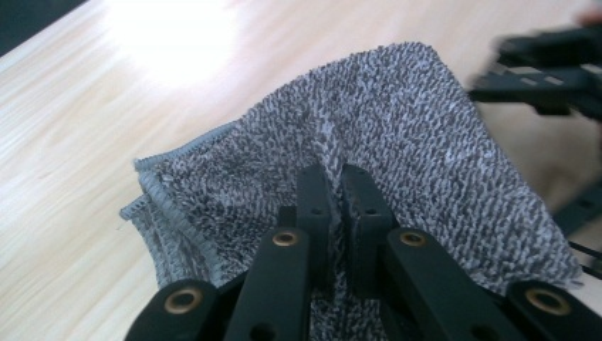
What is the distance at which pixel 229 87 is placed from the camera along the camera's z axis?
0.769 feet

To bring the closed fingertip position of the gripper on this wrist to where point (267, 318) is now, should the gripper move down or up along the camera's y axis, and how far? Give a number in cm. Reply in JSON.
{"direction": "down", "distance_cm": 1.8}

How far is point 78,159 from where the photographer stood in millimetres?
218

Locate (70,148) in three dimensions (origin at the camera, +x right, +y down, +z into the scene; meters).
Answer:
(-0.167, -0.016, 0.222)

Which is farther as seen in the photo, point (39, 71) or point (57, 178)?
point (39, 71)

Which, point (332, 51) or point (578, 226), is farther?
point (332, 51)

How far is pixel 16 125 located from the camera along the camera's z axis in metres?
0.232

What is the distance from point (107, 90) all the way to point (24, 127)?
0.213 ft

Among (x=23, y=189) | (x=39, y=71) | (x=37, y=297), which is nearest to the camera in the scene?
(x=37, y=297)

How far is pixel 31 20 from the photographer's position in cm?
27.3

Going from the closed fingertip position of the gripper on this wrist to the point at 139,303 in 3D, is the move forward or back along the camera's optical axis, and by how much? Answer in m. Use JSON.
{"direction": "forward", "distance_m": 0.066}

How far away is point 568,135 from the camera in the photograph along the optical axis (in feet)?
0.669

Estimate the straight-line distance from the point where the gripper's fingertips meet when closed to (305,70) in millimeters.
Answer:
149

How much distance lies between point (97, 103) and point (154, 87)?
4.5 centimetres

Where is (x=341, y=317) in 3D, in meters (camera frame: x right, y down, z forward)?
(0.012, 0.043, 0.089)

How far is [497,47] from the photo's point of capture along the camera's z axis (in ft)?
0.589

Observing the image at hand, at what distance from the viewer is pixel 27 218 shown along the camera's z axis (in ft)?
0.666

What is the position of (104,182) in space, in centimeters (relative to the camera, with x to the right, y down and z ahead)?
(-13.4, 0.9, 21.0)

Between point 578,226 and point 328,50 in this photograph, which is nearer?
point 578,226

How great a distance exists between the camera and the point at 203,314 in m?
0.054

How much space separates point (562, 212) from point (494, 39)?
0.164 meters

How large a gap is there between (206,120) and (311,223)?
0.169 meters

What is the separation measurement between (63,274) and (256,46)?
208 millimetres

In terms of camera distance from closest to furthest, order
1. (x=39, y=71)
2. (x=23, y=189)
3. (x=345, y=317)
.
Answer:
(x=345, y=317) → (x=23, y=189) → (x=39, y=71)

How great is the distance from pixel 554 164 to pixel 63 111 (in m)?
0.351

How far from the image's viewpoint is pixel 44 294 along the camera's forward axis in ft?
0.602

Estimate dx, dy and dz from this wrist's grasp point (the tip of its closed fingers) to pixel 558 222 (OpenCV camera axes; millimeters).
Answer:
(102, 16, 21)
